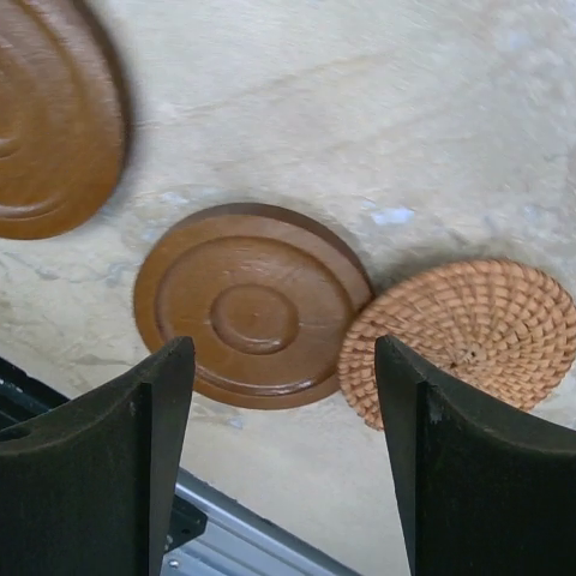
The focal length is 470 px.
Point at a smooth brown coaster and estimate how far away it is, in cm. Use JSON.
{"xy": [253, 281], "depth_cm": 20.1}
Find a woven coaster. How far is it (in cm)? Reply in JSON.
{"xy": [497, 323], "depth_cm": 19.8}
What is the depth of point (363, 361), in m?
0.210
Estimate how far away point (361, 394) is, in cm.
22.1
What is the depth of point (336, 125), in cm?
16.9
